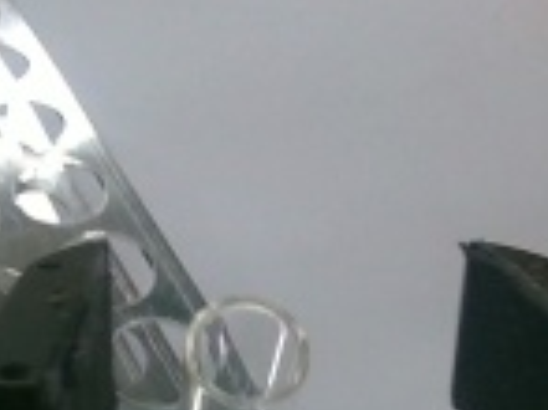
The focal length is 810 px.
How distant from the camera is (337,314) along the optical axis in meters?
0.249

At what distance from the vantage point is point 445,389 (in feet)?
0.769

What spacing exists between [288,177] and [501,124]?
0.093 meters

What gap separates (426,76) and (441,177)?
0.061 m

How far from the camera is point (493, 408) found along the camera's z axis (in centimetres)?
9.7

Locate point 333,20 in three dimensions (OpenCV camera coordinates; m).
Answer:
(0.025, -0.079, 0.366)

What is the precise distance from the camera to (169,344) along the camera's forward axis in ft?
0.473

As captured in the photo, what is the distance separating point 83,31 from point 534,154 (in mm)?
184

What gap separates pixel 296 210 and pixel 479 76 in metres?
0.117

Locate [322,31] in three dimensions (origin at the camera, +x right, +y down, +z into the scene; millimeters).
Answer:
(19, -73, 358)

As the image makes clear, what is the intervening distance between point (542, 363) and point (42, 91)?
5.47 inches

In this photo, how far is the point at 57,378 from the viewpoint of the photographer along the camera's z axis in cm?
7.5

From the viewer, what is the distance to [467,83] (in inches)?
13.54

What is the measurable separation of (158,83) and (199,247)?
8.6 cm

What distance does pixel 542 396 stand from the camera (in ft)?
0.281

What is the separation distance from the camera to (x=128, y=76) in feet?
1.047

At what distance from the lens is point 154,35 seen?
34.0 centimetres

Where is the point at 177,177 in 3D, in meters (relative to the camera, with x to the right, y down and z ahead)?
(-0.034, -0.009, 0.282)
